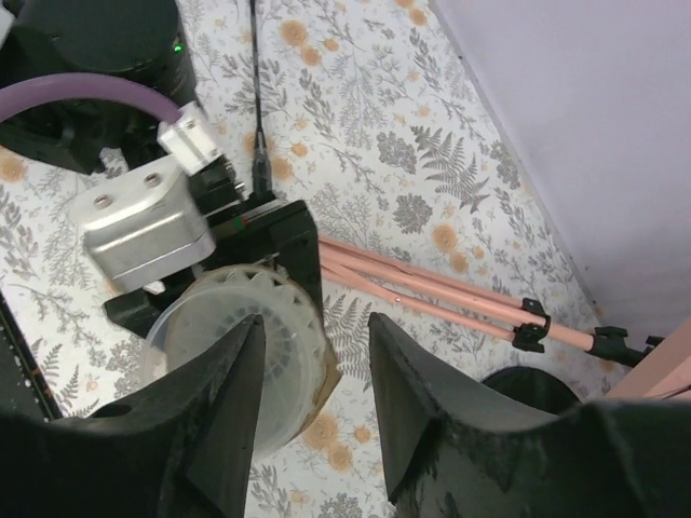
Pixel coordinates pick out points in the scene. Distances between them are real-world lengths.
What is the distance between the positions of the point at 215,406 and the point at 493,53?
0.766 metres

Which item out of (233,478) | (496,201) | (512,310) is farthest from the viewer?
(496,201)

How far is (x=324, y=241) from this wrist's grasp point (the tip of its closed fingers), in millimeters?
420

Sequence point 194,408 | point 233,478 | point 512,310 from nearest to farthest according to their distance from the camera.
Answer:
point 194,408 < point 233,478 < point 512,310

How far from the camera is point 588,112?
64.5cm

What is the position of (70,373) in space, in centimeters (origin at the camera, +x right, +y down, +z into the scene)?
(-29.6, 12.4, 48.1)

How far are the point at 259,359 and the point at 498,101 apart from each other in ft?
2.386

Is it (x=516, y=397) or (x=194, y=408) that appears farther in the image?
(x=516, y=397)

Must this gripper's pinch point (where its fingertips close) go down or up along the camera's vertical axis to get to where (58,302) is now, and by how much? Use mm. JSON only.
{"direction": "down", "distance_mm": 28}

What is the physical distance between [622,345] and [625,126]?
0.277 meters

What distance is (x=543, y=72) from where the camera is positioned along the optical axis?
0.671m

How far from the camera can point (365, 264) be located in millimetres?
561

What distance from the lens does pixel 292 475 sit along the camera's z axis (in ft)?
1.779

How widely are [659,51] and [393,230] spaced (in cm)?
36.4

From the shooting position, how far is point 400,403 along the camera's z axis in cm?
9.6

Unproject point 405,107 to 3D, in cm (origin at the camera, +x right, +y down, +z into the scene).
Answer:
(8.7, -22.4, 69.7)

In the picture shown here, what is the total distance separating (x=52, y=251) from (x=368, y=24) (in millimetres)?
538

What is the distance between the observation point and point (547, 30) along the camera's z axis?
0.639 meters

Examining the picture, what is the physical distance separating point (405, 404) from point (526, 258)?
2.255 feet

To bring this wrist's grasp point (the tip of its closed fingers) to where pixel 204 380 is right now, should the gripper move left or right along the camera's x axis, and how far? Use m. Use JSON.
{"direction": "left", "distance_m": 0.017}

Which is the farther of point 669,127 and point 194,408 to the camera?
point 669,127

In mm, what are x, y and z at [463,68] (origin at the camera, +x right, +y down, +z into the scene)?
(186, -301, 751)

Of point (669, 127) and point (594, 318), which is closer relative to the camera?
point (669, 127)

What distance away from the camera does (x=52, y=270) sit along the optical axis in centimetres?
49.3

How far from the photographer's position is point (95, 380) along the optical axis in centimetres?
48.8

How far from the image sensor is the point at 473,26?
730 millimetres

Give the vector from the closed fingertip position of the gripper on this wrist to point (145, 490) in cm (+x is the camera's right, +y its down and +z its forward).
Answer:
(-1.4, 0.8, -9.5)
